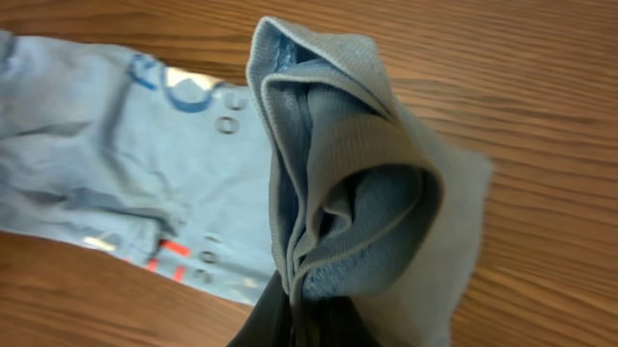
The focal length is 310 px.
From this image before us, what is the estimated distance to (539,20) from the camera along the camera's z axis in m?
0.218

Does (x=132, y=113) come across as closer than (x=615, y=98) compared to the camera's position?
No

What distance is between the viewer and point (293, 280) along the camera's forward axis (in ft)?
0.256

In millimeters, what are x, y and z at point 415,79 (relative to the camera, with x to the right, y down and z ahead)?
(83, -70, 237)

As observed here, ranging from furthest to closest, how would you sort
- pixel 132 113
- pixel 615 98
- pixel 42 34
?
pixel 42 34 → pixel 132 113 → pixel 615 98

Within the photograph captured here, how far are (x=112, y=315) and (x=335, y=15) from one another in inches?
13.49

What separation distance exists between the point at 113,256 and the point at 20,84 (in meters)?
0.185

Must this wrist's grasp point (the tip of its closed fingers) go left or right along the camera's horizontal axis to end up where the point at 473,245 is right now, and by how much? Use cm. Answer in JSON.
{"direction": "right", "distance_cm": 12.3}

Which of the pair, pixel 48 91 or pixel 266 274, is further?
pixel 48 91

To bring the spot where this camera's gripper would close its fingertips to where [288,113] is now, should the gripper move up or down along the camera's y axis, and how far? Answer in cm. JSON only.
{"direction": "up", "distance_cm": 5.2}

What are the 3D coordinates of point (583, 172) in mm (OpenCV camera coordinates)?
(192, 0, 214)

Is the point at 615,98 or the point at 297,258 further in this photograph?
the point at 615,98

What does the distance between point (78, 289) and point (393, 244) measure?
0.348 m

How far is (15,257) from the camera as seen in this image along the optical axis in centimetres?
32.5

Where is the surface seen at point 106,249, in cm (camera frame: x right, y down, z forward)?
(-17.9, 6.9, 27.9)

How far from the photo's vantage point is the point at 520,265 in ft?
0.735

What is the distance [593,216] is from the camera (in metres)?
0.214

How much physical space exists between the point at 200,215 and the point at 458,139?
0.699ft

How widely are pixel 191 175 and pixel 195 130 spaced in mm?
37

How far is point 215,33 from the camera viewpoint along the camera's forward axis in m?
0.270

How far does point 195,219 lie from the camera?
267mm

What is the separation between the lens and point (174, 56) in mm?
279

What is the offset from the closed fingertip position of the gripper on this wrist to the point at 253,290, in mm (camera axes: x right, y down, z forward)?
(-43, 63, 163)

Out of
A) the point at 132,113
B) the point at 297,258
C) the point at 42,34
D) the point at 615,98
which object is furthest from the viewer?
the point at 42,34

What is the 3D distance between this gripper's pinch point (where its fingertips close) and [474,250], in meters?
0.186

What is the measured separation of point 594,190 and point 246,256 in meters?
0.258

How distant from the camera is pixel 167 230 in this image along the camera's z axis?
27.4cm
